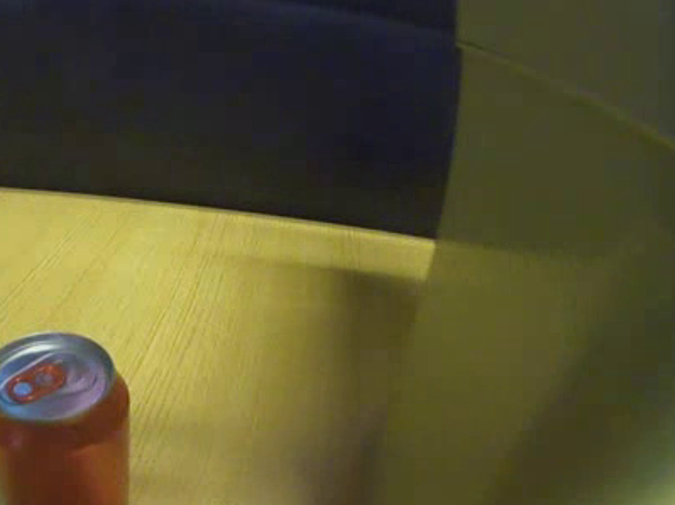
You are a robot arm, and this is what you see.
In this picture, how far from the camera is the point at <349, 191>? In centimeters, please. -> Looks like 53.1 centimeters.
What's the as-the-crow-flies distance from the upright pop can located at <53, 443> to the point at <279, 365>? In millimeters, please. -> roughly 212 millimeters
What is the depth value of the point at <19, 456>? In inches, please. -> 6.3 inches from the camera.
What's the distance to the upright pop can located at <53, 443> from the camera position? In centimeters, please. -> Close to 16.2 centimeters.
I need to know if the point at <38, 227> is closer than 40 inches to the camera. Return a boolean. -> True
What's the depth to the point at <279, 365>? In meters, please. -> Approximately 0.365 meters.
